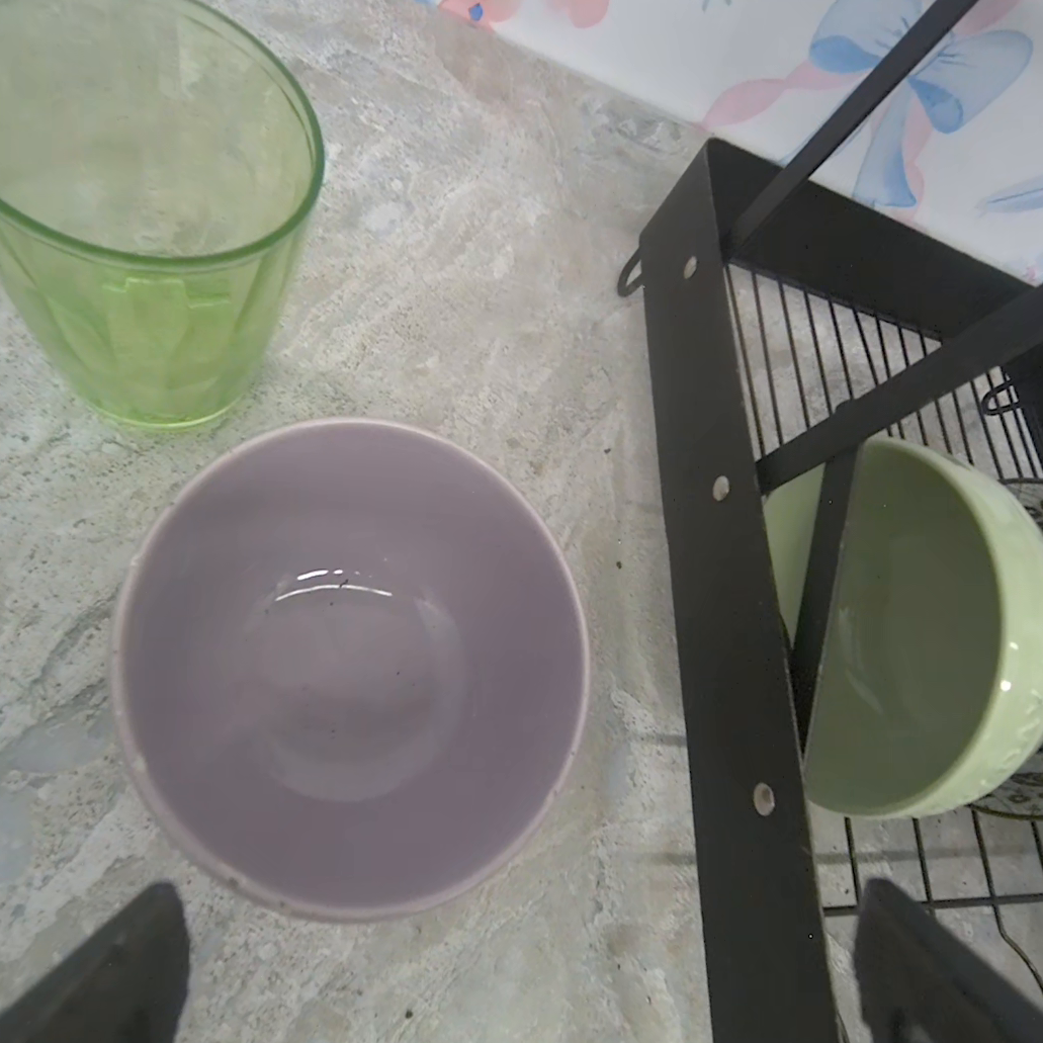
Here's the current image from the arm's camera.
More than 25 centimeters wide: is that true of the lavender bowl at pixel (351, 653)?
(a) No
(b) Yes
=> (a)
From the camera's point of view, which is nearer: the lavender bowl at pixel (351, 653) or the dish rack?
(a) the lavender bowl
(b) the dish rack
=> (a)
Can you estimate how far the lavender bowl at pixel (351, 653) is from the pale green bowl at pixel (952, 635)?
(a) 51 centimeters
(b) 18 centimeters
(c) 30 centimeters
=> (b)
